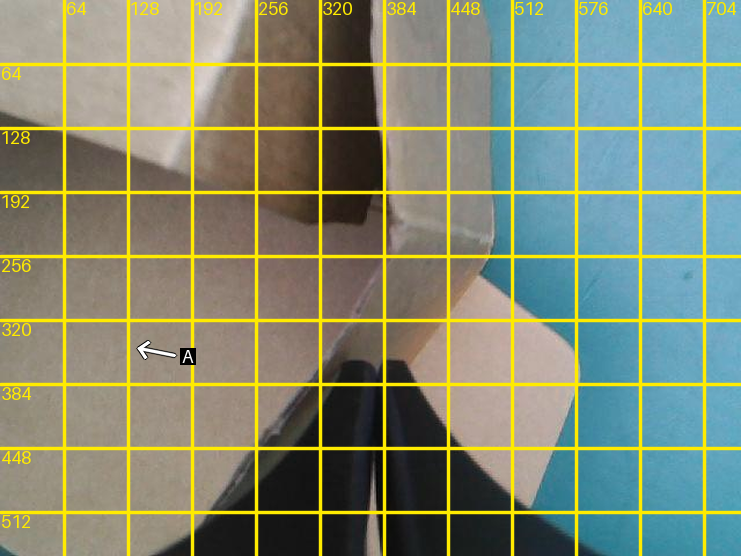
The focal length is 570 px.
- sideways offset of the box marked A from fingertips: 13.2 centimeters to the left
